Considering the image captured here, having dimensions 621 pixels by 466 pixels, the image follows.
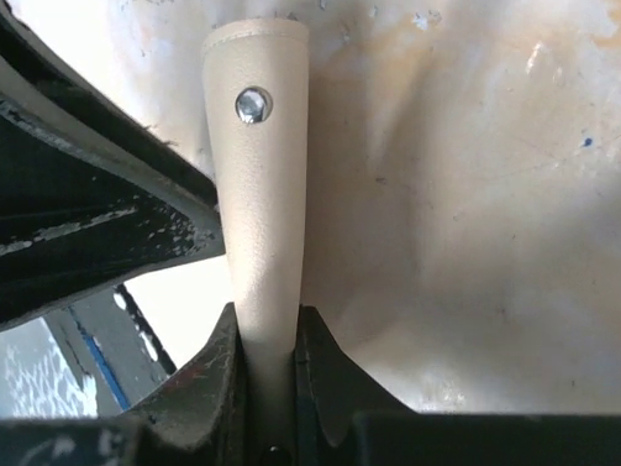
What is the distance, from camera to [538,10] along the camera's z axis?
0.318 ft

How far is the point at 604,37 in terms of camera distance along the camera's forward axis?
0.297 feet

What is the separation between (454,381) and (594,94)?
0.235 feet

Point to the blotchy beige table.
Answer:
(575, 188)

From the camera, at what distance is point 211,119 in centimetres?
10.6

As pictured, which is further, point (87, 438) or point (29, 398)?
point (29, 398)

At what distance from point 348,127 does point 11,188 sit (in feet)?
0.273

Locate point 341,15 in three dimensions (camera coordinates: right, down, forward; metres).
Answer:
(0.007, -0.052, 0.129)

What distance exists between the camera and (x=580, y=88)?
0.095 metres

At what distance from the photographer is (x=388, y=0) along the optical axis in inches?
4.69

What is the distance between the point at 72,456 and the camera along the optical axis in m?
0.031

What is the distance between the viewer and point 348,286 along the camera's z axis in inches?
5.86

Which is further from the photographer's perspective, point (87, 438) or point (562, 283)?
point (562, 283)

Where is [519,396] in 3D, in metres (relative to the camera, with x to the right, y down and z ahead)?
(0.046, 0.036, 0.118)

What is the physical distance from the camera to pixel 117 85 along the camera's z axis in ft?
0.733

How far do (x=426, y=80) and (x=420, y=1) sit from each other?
0.016 m

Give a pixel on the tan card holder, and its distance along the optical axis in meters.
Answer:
(263, 200), 0.105 meters

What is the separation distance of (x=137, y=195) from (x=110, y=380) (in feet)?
0.674

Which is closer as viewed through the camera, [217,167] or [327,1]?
[217,167]
